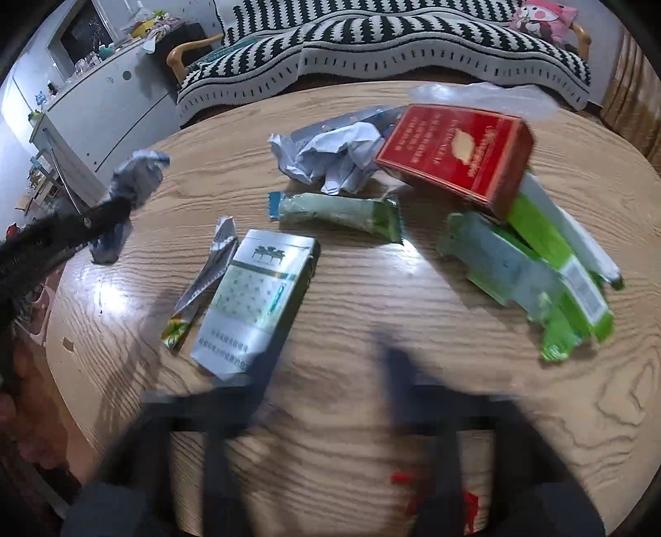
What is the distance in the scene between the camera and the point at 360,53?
1.797ft

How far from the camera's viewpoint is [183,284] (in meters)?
0.191

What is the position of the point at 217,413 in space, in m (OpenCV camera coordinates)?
(-0.037, 0.046, 0.066)

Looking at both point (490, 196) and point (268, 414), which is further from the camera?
point (268, 414)

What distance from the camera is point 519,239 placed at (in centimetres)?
11.1

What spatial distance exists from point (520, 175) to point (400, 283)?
3.81 inches

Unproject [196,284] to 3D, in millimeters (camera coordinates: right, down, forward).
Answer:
(-100, 11, 168)

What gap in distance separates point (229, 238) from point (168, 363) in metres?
0.112

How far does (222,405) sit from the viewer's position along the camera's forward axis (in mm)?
70

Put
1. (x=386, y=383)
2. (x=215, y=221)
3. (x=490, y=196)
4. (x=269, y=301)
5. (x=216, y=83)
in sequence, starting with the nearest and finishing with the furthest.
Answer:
(x=490, y=196) < (x=386, y=383) < (x=269, y=301) < (x=215, y=221) < (x=216, y=83)

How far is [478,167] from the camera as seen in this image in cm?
10.6

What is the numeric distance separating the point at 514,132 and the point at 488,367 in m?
0.127

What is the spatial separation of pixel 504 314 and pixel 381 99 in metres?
0.279

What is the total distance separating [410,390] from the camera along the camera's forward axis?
0.077 m

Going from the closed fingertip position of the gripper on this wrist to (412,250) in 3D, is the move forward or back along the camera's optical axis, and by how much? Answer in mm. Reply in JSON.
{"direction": "forward", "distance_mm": 29}

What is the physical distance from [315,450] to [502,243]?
14.9 centimetres

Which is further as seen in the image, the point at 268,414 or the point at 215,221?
the point at 215,221

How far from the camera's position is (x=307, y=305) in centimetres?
15.7

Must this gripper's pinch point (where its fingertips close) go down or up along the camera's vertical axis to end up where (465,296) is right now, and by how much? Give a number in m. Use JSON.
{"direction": "up", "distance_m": 0.021}

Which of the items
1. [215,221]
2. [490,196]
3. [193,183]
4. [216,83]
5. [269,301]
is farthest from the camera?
[216,83]

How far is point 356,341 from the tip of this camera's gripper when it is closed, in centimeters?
1.7

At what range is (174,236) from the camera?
8.87 inches

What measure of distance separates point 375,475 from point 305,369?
75 millimetres

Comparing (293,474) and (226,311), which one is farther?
(226,311)

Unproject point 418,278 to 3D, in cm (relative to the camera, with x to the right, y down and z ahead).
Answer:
(5.3, 0.5, 14.9)

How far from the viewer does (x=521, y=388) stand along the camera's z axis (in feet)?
0.334

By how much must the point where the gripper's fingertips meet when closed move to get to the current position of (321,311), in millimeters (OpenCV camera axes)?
(-7, -11, 24)
